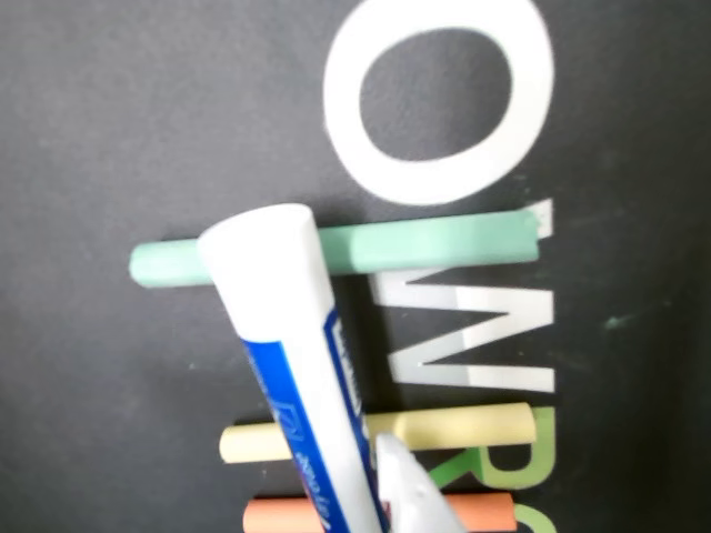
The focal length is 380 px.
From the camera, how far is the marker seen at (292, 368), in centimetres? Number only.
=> 6.4
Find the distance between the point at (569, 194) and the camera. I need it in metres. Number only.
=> 0.074
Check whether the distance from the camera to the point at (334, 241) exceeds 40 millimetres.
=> Yes
